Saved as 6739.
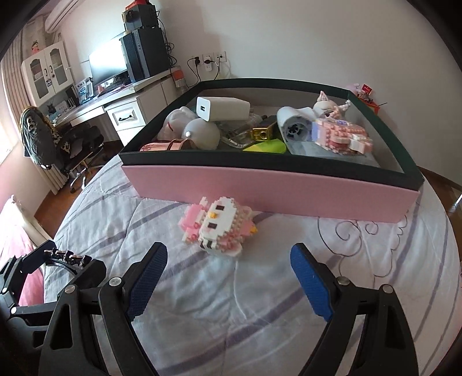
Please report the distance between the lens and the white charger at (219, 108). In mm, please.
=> I'd say 164 mm.
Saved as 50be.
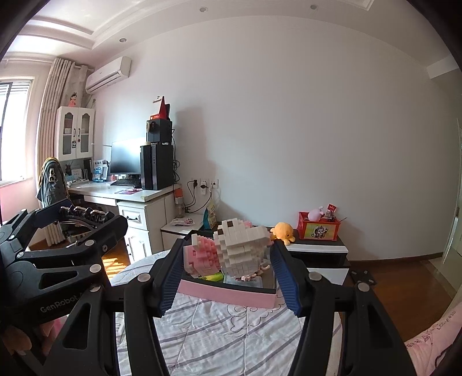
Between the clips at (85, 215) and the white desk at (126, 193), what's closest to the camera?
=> It looks like the clips is nearer.
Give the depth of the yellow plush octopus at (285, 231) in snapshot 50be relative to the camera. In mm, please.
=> Around 1225 mm.
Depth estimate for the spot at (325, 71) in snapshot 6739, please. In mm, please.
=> I'd estimate 839 mm.
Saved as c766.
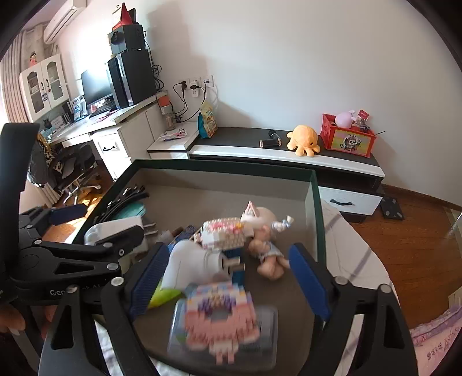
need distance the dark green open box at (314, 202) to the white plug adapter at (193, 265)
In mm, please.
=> ~144 mm
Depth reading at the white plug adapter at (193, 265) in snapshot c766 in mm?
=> It's 138 mm away.
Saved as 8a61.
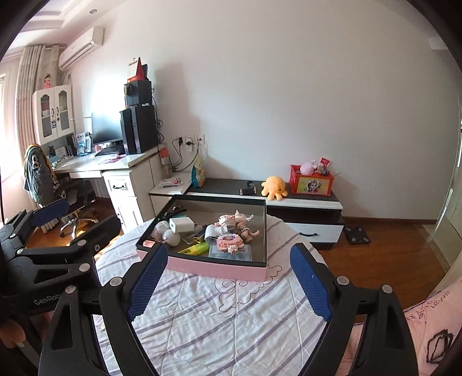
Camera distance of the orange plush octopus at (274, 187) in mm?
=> The camera is 1210 mm from the orange plush octopus at (274, 187).
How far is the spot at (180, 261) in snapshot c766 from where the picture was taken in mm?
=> That's 143 mm.
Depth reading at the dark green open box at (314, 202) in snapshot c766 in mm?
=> About 184 mm.
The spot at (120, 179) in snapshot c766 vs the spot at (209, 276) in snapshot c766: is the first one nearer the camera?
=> no
